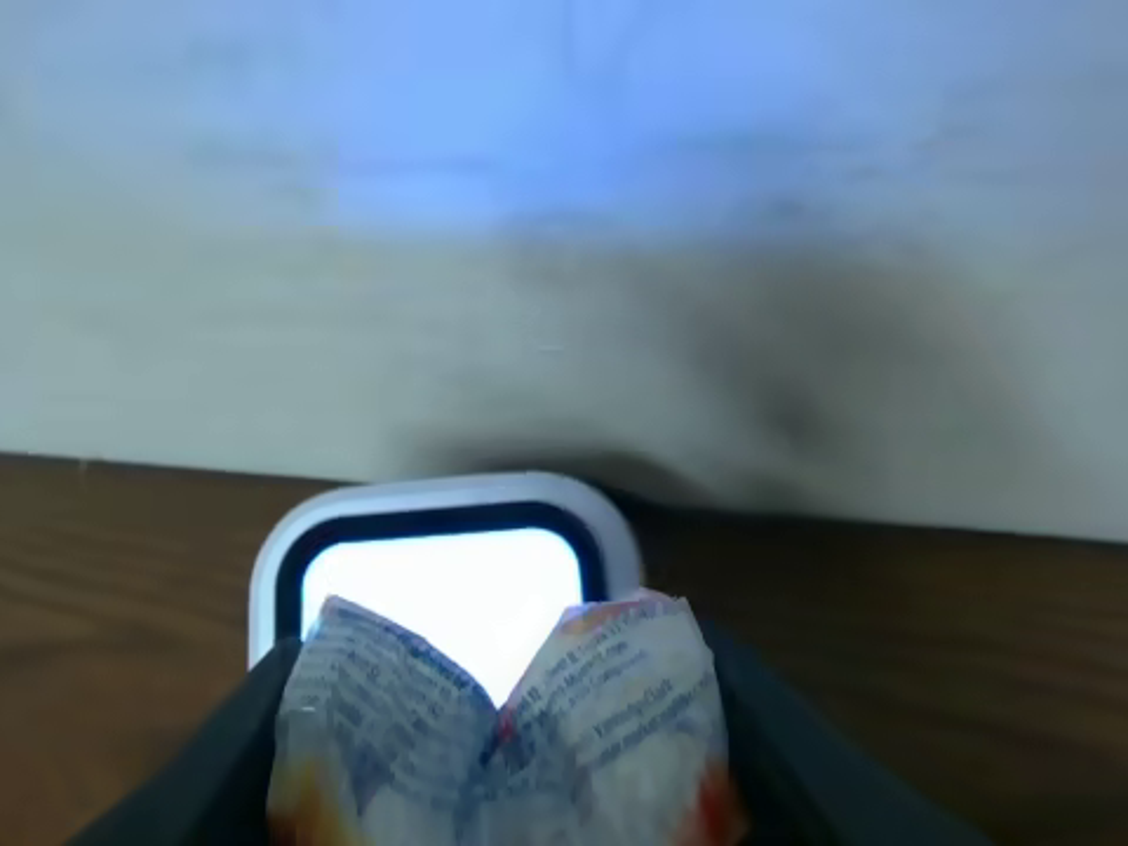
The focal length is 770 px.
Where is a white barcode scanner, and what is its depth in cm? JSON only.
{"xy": [466, 553], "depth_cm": 17.3}
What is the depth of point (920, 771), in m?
0.210
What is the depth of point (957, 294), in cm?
15.0
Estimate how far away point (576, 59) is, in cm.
12.7
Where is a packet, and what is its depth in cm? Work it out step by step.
Pixel: (591, 764)
Endpoints: (278, 719), (722, 719)
Size in the image = 722 - 278 = 444 px
Actual size ~ 4.0 cm
Depth = focal length * actual size / size in the image = 770 * 4.0 / 444 = 6.9 cm
